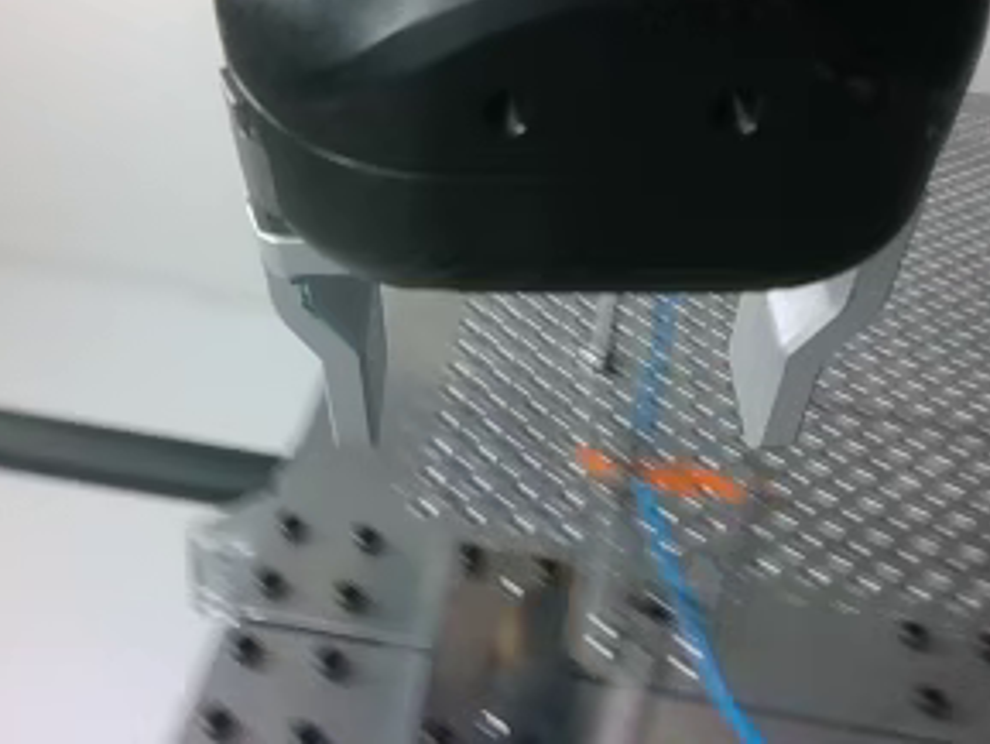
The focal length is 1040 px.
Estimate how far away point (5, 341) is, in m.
1.598
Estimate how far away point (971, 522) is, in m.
0.457
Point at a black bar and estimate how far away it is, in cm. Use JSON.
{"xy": [1, 437], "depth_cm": 48.4}
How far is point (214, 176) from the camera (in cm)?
160.0
